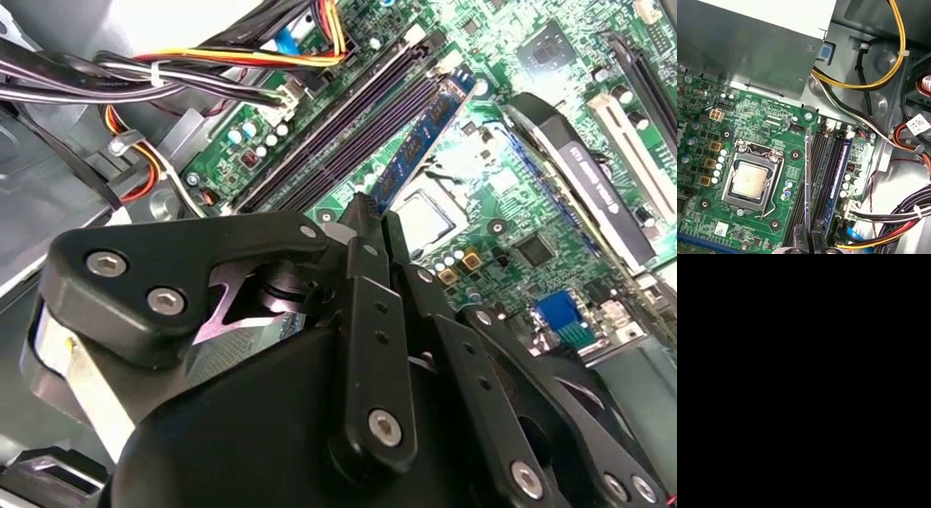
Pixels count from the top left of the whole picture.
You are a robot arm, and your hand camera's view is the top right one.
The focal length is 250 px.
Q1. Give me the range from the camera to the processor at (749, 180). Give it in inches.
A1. about 9.8 in

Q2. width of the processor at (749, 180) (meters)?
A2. about 0.032 m

